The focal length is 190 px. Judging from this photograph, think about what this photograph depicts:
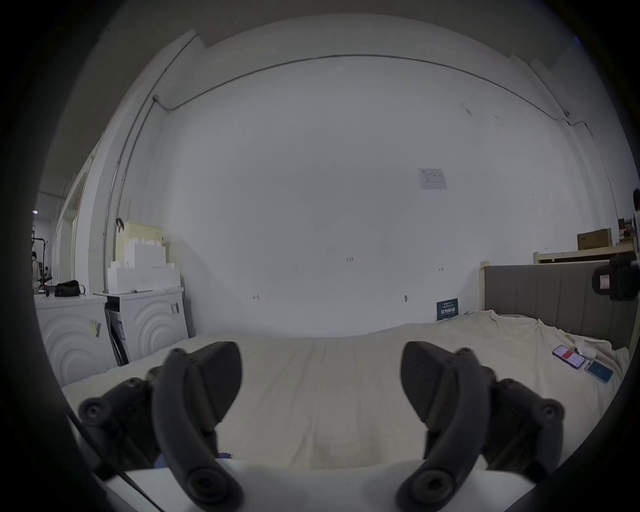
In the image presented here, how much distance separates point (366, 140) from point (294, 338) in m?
1.444

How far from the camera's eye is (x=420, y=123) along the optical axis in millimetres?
1140

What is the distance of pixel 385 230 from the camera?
1.144 m

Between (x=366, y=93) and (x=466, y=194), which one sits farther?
(x=366, y=93)

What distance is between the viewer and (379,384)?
1.704 ft

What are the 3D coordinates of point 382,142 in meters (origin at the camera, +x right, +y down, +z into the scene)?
(0.452, -0.833, 1.171)

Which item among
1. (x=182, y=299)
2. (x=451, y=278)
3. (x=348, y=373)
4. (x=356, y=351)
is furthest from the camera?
(x=182, y=299)

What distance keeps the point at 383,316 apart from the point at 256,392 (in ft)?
2.822

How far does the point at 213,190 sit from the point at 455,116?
87.38 inches

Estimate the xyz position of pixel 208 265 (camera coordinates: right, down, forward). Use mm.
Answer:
(-846, 65, 1272)

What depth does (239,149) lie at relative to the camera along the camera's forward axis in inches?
51.29

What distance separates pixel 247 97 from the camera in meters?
1.346

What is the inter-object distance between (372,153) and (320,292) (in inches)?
40.25

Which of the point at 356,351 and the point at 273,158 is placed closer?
the point at 356,351

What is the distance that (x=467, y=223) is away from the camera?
1073 mm

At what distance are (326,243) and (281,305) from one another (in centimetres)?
49.8

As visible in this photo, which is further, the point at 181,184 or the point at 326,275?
the point at 181,184

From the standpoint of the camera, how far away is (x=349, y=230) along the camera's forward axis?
1169 millimetres

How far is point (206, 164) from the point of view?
1.337m

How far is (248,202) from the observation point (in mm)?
1259

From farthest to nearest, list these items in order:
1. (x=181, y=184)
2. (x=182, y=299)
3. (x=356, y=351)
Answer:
1. (x=181, y=184)
2. (x=182, y=299)
3. (x=356, y=351)

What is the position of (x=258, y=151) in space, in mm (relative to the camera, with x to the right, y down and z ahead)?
(-483, -817, 1278)

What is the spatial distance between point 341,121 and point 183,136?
169.6 centimetres
